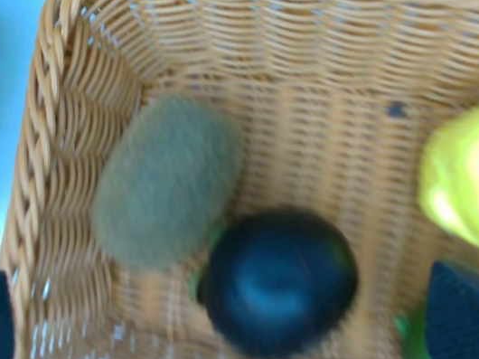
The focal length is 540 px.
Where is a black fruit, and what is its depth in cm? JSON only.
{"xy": [279, 281], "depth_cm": 19.9}
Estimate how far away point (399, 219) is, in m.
0.272
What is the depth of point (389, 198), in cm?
27.2
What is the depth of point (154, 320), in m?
0.273
